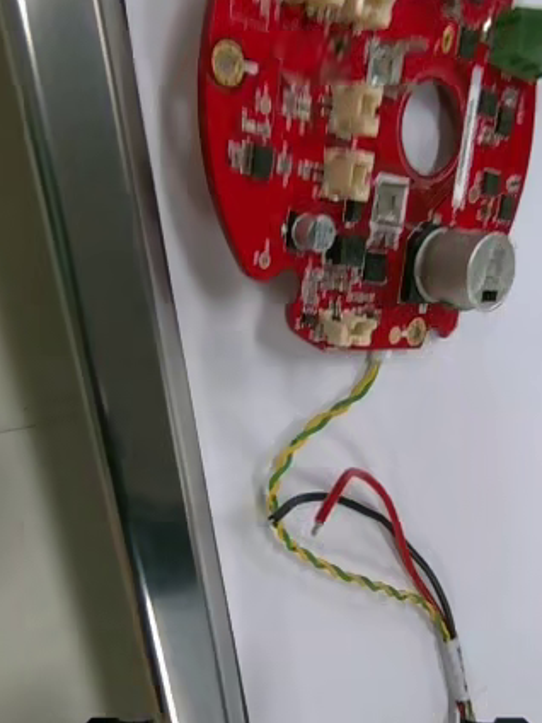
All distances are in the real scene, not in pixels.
Estimate the distance that separates the point at x=483, y=14 and the point at x=157, y=326. -> 10.0 centimeters
depth from camera for the point at x=145, y=432 -> 11.5 centimeters
Quick one: depth of the point at x=116, y=121? -> 10.4 centimeters
Compared with the point at x=297, y=21, is the point at x=483, y=14 closer to the camera? Reply YES or NO. -> NO
Find the depth of the point at x=307, y=137. -> 13.0 centimeters
I want to know how far the point at x=191, y=358 is from the point at x=145, y=432. -> 2.3 centimeters
Please report the distance between the lens and the point at x=191, y=358. -> 13.3 centimeters
How much distance separates the camera from the point at x=157, y=326? -> 11.4 centimeters
